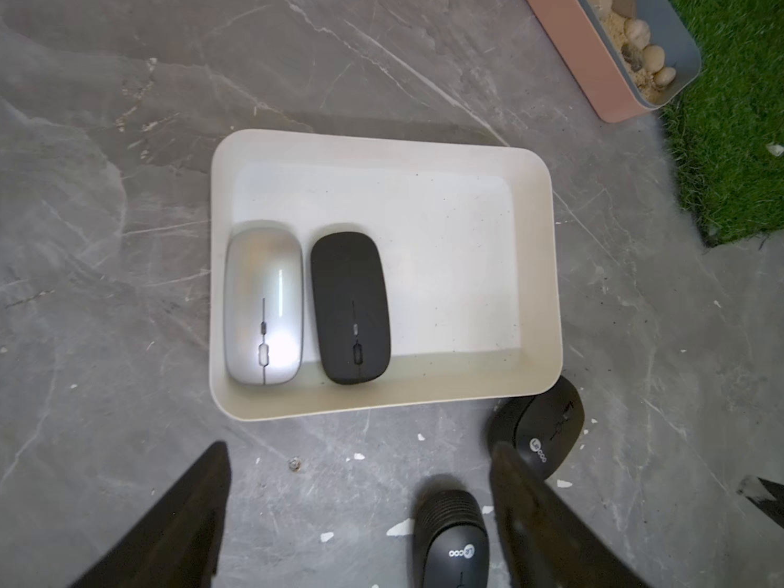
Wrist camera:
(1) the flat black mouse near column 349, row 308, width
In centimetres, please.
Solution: 5.7 centimetres
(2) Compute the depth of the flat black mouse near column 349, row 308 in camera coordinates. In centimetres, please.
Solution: 26.8 centimetres
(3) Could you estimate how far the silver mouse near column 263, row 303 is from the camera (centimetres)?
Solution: 25.2 centimetres
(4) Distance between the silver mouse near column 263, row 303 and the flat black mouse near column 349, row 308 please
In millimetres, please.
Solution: 64 millimetres
